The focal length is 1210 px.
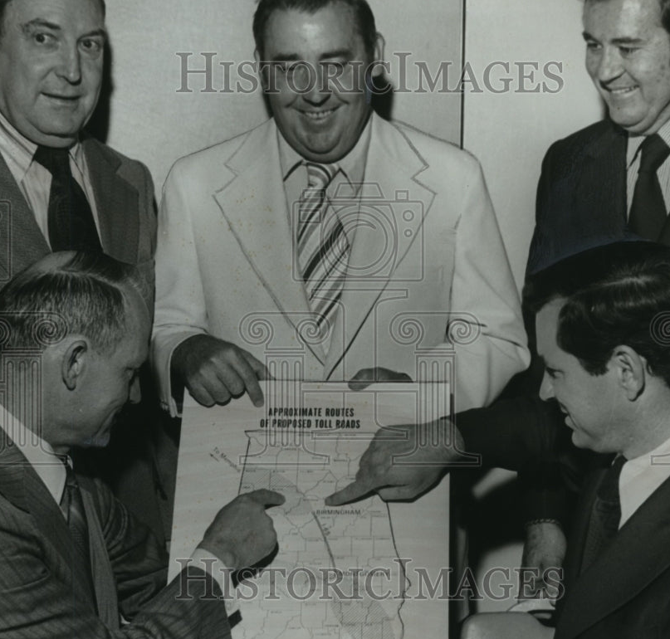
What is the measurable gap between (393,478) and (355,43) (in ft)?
3.82

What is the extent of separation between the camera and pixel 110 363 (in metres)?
3.08

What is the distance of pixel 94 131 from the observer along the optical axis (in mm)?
3352

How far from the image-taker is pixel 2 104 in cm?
328

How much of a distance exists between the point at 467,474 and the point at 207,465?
0.70 metres

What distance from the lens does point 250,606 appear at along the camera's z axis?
3.11 meters

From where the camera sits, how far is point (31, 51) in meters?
3.24

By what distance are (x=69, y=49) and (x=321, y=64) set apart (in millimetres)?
680

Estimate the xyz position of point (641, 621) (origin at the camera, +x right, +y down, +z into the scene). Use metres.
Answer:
(0.76, 0.75, 2.97)

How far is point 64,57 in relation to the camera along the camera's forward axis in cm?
324

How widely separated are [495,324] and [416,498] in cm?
52

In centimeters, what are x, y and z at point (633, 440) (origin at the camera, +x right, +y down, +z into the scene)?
(77, 31, 310)

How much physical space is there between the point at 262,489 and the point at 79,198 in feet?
3.07

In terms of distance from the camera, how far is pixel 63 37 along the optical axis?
10.6ft

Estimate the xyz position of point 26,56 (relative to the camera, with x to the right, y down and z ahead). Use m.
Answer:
(-0.82, -0.71, 3.24)

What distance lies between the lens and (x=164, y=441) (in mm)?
3308

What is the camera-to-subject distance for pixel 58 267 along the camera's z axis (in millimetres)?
3163

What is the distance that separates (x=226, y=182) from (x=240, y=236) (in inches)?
6.1
